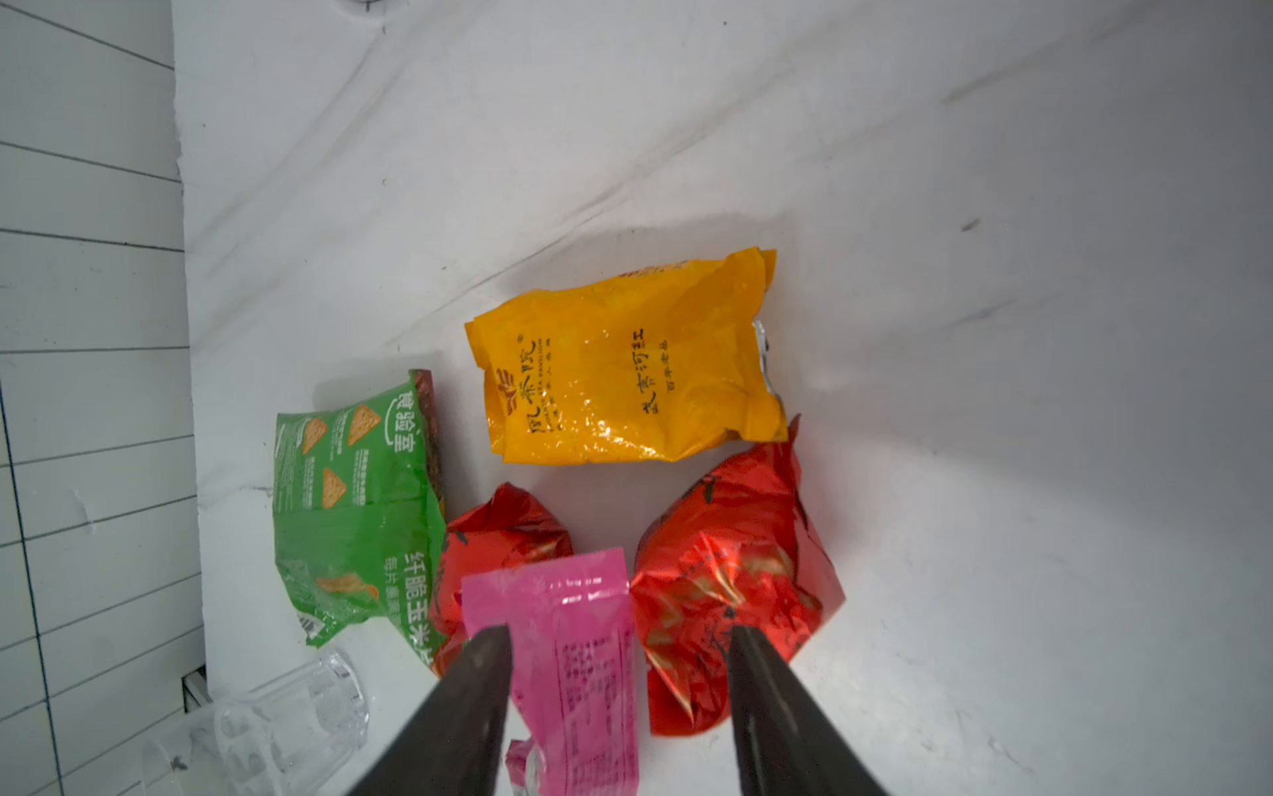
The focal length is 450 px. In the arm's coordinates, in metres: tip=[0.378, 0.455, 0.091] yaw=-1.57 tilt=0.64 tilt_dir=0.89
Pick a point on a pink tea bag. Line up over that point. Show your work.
Pink tea bag: pixel (563, 606)
Where the gripper would land: (675, 596)
Gap right in the picture ≈ -0.028 m
Gap up in the picture ≈ -0.004 m
Picture right, in the arm's axes = (cos(yaw), sin(yaw)) = (cos(-1.57), sin(-1.57)) = (0.001, -1.000)
Picture up, in the arm's axes = (-sin(yaw), cos(yaw)) = (1.000, 0.001)
Move = gap right * picture right + gap up * picture up = -0.028 * (0.001, -1.000) + (-0.004) * (1.000, 0.001) = (-0.004, 0.028) m
New position = tip + move = (0.378, 0.455) + (-0.004, 0.028) = (0.374, 0.483) m
Length of the move = sqrt((-0.004)^2 + 0.028^2) = 0.028 m
Already lined up (within 0.02 m)? 0.028 >= 0.02, so no
